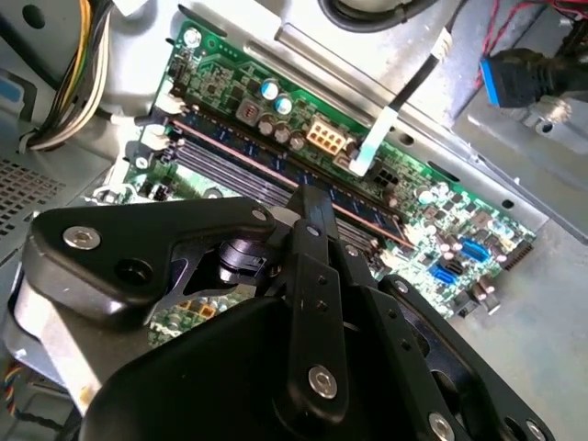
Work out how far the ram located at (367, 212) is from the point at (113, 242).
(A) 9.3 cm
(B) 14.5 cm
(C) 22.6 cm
B
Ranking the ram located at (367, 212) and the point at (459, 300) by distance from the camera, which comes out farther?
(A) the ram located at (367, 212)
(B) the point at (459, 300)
B
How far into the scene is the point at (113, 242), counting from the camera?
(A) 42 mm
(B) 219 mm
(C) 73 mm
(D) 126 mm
C
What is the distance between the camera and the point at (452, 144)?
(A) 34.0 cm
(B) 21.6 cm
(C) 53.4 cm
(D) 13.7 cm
B
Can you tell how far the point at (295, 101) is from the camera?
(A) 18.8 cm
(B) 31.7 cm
A
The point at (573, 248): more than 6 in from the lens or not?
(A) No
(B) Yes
B
